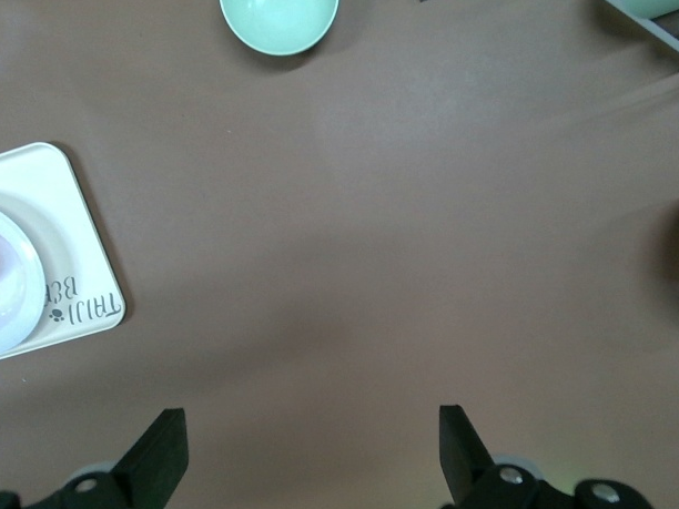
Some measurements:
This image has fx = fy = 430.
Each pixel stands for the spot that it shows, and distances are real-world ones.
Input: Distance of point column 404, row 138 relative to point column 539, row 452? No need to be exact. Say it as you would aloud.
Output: Fifty centimetres
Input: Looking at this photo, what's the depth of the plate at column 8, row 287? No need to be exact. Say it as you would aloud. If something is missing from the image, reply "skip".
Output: Sixty-one centimetres
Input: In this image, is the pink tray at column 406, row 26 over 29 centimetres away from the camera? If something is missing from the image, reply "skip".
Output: skip
